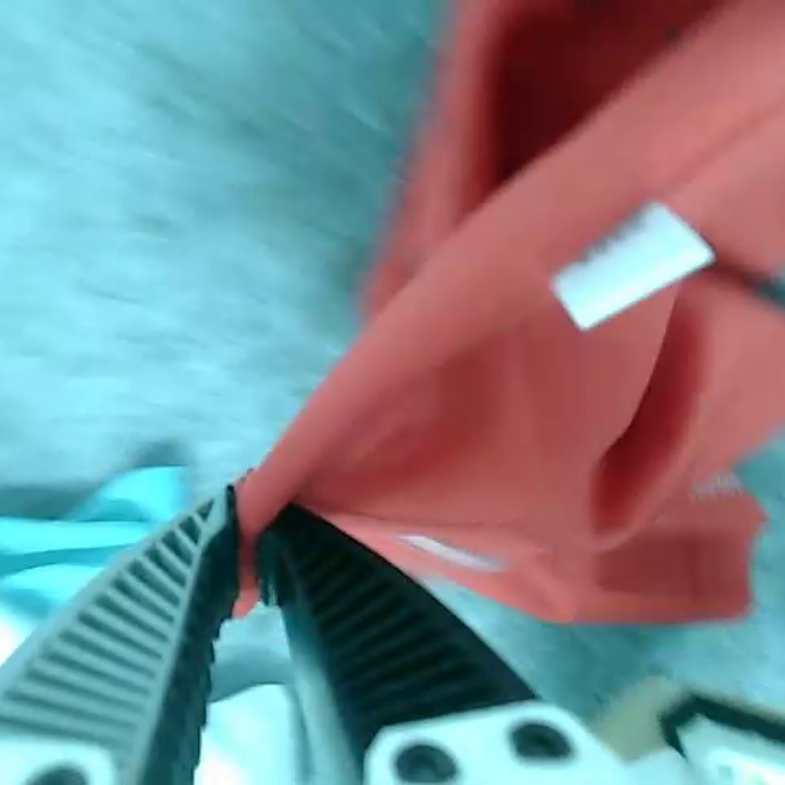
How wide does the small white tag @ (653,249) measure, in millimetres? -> 19
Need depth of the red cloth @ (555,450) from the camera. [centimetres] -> 21.6
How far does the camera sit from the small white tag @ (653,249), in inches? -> 7.7
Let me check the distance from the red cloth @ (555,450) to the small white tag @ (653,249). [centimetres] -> 6.1
